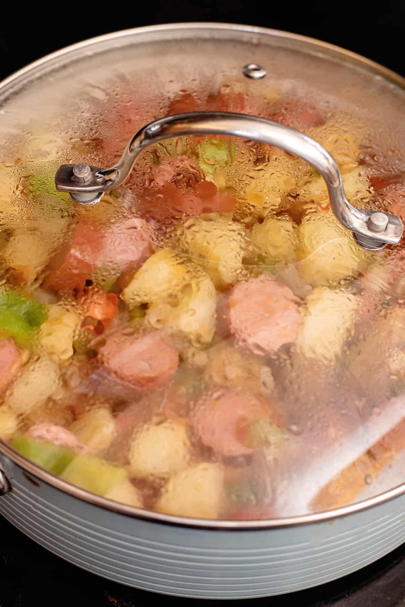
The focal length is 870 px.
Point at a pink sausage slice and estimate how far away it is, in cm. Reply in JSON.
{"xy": [230, 421], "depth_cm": 37.8}
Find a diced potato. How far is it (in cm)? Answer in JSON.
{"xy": [174, 295], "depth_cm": 39.9}
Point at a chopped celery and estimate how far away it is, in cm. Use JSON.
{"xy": [93, 474], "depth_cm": 36.5}
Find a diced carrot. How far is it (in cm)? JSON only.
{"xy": [100, 306], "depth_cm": 39.7}
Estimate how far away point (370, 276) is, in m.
0.411
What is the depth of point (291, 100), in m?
0.504
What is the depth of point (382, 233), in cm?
40.6
